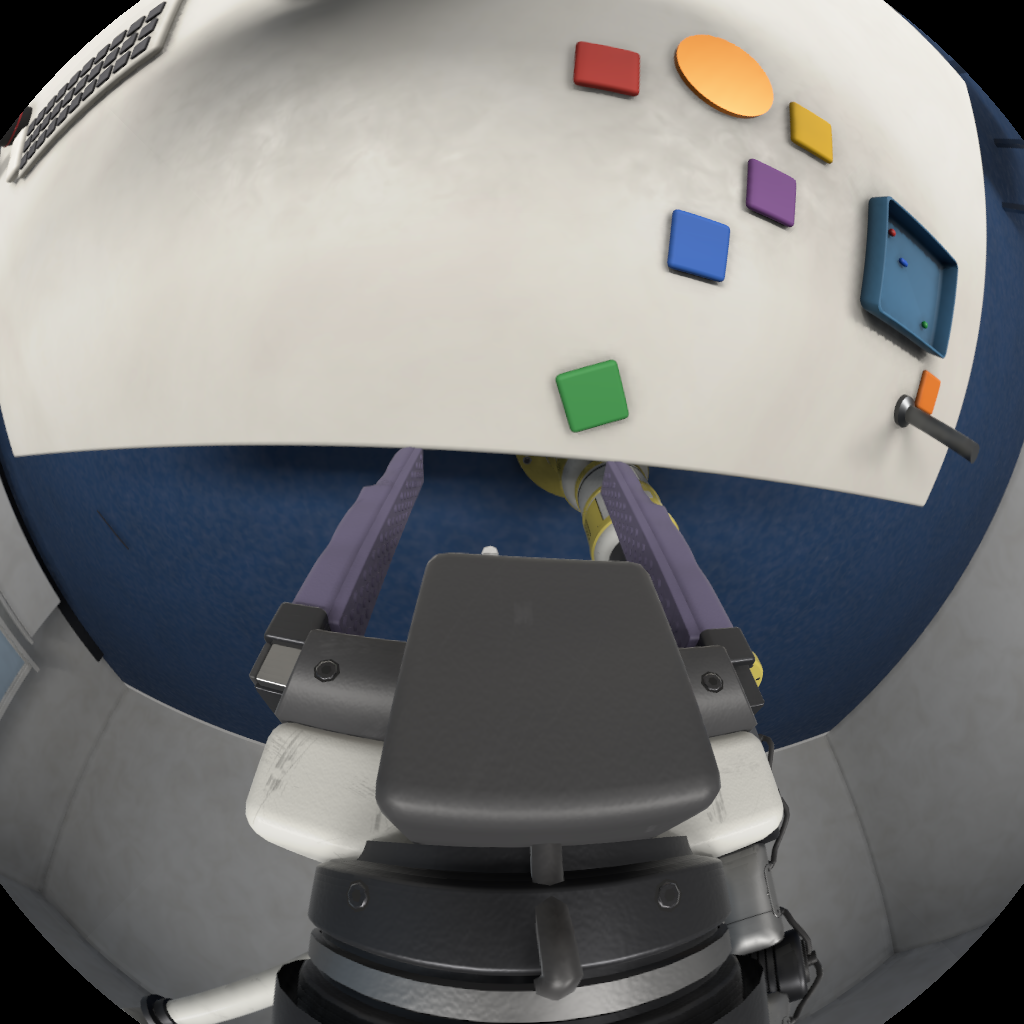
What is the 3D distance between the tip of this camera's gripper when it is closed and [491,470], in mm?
1022

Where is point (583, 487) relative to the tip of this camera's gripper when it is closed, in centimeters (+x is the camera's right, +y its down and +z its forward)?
(14.1, -3.0, 58.1)

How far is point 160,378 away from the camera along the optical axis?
0.932 ft

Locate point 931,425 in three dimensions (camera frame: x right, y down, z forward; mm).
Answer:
(497, -102, 244)

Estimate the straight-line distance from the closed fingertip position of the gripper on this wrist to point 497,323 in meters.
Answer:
0.178

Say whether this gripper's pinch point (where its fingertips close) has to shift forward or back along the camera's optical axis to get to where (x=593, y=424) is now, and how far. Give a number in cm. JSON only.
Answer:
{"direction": "forward", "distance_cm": 15.2}

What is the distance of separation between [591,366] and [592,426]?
53mm

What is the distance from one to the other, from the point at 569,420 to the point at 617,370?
0.060 meters

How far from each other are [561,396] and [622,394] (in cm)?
5.3

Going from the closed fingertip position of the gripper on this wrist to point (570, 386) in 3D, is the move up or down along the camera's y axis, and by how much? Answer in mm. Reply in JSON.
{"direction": "up", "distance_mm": 86}

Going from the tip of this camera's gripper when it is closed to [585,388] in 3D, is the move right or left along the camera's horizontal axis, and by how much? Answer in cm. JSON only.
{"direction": "right", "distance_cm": 6.0}

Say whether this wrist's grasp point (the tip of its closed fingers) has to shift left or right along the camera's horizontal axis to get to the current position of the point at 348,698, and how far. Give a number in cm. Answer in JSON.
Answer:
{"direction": "left", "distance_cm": 2.7}

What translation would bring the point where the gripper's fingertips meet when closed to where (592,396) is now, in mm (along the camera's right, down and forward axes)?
(67, -79, 139)

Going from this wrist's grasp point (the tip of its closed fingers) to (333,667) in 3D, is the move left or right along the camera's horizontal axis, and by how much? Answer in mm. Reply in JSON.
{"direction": "left", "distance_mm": 31}

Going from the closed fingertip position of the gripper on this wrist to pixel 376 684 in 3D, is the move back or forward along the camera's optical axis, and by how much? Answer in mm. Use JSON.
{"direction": "back", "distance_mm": 113}

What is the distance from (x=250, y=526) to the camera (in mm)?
1299

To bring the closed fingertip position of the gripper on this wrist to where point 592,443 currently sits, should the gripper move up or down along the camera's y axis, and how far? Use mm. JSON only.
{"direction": "up", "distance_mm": 44}

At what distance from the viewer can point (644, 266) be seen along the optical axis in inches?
9.99

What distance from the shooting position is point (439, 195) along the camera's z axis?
0.734 ft

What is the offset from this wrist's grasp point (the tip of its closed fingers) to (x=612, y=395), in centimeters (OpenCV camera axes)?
(8.4, -8.0, 13.8)
